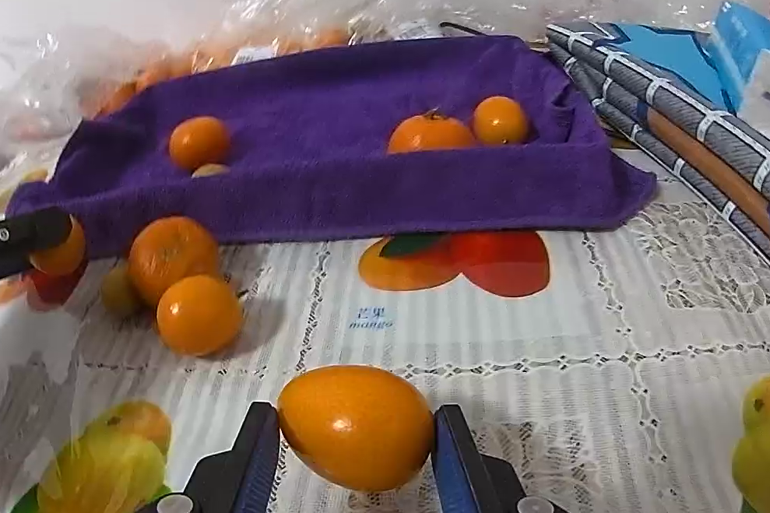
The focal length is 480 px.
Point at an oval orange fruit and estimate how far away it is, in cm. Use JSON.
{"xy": [356, 437], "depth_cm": 10.5}
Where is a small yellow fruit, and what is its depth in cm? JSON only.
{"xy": [120, 291], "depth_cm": 20.0}
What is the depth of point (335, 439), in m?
0.105
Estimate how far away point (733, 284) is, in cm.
16.7
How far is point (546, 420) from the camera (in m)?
0.143
